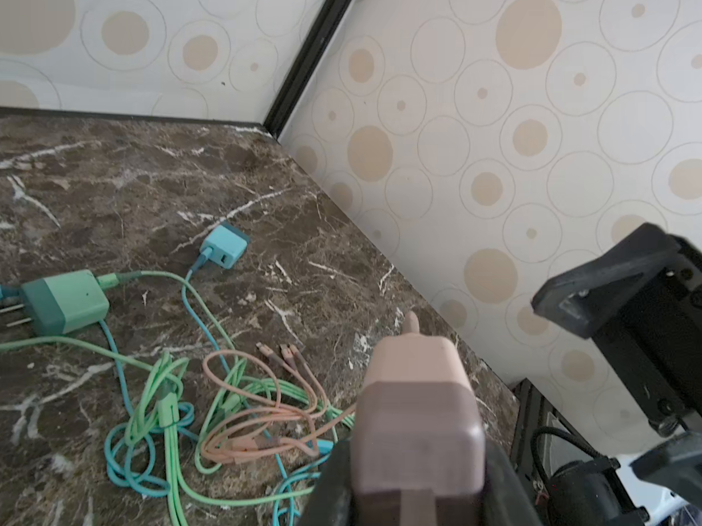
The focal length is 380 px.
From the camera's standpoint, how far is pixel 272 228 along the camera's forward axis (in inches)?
23.79

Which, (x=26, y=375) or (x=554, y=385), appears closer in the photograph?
(x=26, y=375)

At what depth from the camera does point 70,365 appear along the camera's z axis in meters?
0.354

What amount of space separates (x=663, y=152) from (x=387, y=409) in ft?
2.212

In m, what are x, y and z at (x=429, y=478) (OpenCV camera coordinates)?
(0.016, 0.040, 0.076)

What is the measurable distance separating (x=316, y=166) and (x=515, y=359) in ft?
1.851

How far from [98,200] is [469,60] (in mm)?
573

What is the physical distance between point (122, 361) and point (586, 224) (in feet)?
2.144

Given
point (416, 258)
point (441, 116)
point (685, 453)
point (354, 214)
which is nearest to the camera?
point (685, 453)

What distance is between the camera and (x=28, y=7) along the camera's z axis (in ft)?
1.548

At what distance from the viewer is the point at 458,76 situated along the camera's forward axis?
0.651 m

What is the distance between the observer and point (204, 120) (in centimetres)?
73.2

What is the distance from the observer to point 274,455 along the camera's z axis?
1.261ft

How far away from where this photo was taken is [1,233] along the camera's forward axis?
1.307ft

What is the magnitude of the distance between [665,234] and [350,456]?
0.592 ft

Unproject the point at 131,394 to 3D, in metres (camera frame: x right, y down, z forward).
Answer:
(-0.179, 0.101, 0.362)

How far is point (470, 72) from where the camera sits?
639 mm

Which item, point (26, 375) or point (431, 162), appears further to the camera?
point (431, 162)

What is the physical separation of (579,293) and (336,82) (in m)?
0.720

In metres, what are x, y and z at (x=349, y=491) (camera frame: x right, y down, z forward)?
(0.000, 0.043, 0.081)

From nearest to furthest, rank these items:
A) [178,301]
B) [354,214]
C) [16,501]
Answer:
[16,501] < [178,301] < [354,214]

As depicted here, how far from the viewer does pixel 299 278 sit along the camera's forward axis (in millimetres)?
565

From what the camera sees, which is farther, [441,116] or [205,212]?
[441,116]
